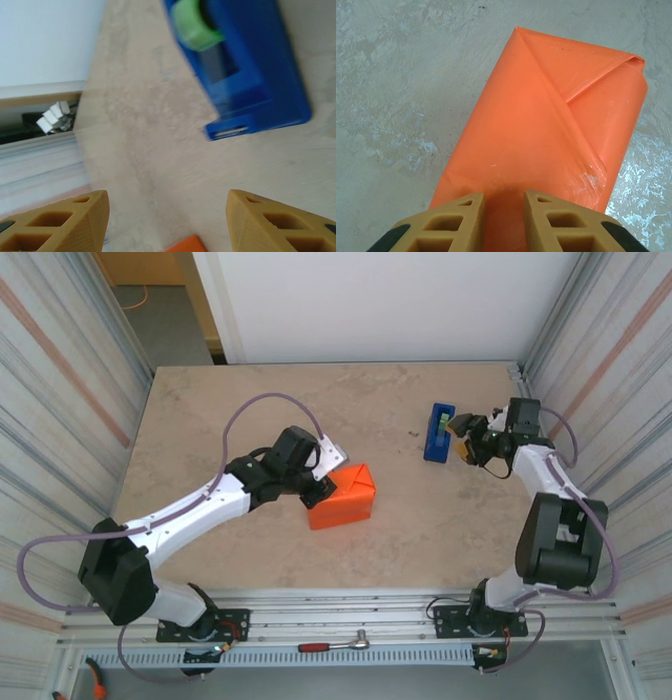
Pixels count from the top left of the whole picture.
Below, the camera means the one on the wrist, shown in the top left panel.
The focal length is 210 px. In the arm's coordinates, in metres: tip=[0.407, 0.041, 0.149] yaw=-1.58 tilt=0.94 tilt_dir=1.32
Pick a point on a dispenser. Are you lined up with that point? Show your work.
Dispenser: at (246, 68)
Going straight down, the gripper lands at: (299, 139)
Offset right in the image: about -0.019 m
Offset up in the image: about 0.057 m
Image right, in the arm's axes = (cos(yaw), sin(yaw)) = (cos(-1.58), sin(-1.58)) = (-0.009, -1.000)
Image up, in the arm's axes = (-sin(yaw), cos(yaw)) = (1.000, -0.009)
Move = offset right * image right + offset up * image up = -0.019 * (-0.009, -1.000) + 0.057 * (1.000, -0.009) = (0.057, 0.018) m
Target = tip + move = (0.407, 0.041) + (0.057, 0.018) = (0.464, 0.059) m
Distance to move = sqrt(0.057^2 + 0.018^2) = 0.060 m
Lined up (within 0.02 m)? 0.060 >= 0.02, so no
